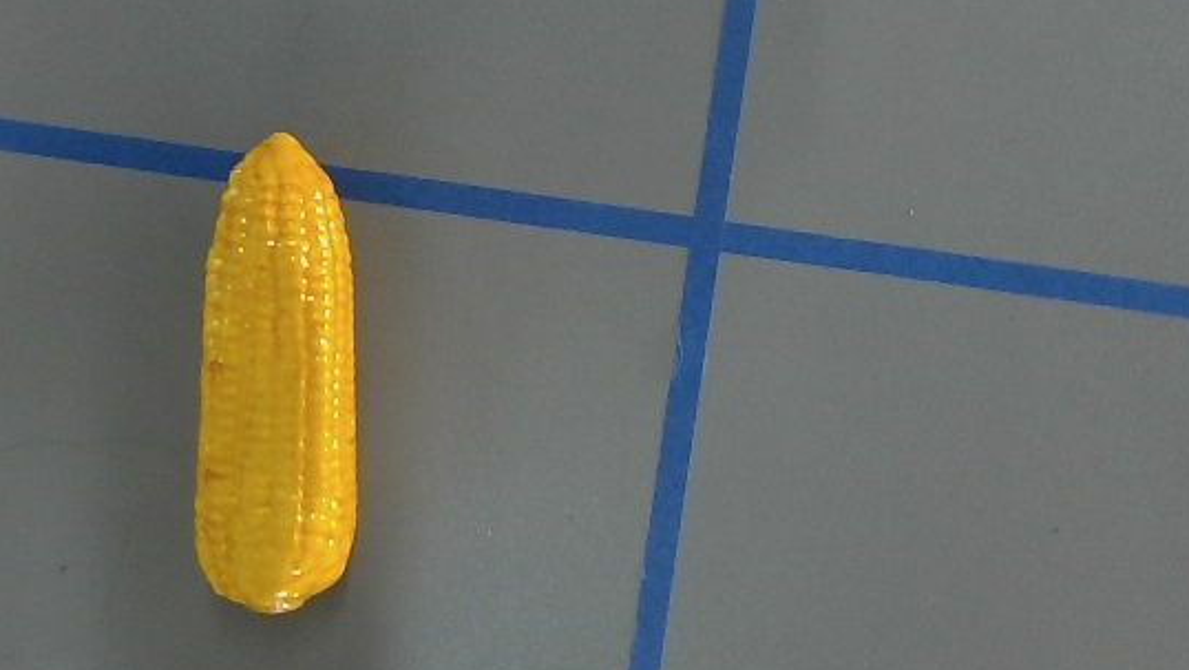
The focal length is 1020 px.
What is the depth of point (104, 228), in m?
0.321
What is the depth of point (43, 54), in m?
0.320
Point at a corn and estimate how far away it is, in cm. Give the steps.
Location: (275, 507)
Edges: (271, 612), (292, 139)
Apparent size = √((292 - 271)² + (612 - 139)²) = 473 px
Actual size ≈ 13.4 cm
Depth = focal length · actual size / apparent size = 1020 · 13.4 / 473 = 28.9 cm
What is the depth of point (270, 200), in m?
0.289
